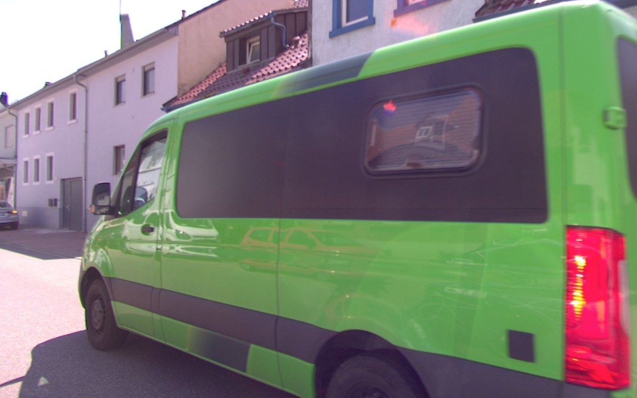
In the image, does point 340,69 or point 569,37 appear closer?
point 569,37

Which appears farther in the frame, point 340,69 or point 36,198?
point 36,198

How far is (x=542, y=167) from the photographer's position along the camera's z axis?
181 centimetres

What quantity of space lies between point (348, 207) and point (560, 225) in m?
1.08

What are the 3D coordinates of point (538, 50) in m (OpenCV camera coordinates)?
(0.89, -0.59, 1.85)

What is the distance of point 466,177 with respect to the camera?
2.04 meters

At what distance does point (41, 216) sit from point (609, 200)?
29115mm

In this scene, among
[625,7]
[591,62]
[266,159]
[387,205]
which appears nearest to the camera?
[625,7]

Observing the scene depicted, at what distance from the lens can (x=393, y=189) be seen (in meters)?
2.37

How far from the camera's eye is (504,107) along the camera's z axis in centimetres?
203

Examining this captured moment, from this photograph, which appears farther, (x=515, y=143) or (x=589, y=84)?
(x=515, y=143)

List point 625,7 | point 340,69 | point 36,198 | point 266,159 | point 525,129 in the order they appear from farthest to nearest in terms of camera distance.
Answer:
point 36,198 → point 266,159 → point 340,69 → point 525,129 → point 625,7

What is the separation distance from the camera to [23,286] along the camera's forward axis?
351 inches

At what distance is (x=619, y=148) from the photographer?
1.60 metres

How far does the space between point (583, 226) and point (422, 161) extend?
75cm

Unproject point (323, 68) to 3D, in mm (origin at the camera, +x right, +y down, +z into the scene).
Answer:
(32, -757, 2844)

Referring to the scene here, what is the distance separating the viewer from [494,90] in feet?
6.91

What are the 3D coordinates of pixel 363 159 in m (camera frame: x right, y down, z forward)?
(0.24, -0.20, 2.46)

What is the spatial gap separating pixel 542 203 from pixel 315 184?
4.27 ft

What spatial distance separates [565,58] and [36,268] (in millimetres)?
12306

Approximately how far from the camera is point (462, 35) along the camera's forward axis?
2.17 meters

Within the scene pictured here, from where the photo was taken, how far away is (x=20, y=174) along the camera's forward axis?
2947 cm

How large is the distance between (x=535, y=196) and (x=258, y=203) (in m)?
1.85
